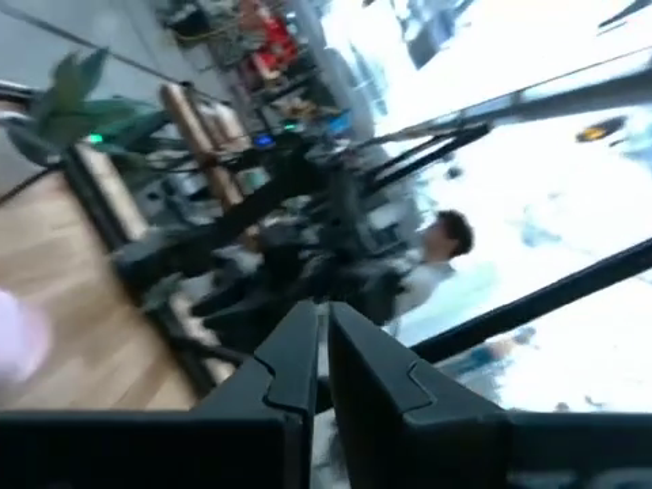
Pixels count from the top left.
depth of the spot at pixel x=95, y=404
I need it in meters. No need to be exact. The spot at pixel x=95, y=404 lies at roughly 0.6 meters from the camera.
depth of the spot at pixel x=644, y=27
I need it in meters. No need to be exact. The spot at pixel x=644, y=27 lies at roughly 2.0 meters from the camera.
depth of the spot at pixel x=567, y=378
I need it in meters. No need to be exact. The spot at pixel x=567, y=378 lies at roughly 3.7 meters from the camera.
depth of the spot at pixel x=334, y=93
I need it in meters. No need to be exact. The spot at pixel x=334, y=93 lies at roughly 4.6 meters from the camera.
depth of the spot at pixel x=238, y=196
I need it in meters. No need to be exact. The spot at pixel x=238, y=196 lies at roughly 1.9 meters from the camera.
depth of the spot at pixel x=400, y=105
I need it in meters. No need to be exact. The spot at pixel x=400, y=105 lies at roughly 4.5 meters from the camera.
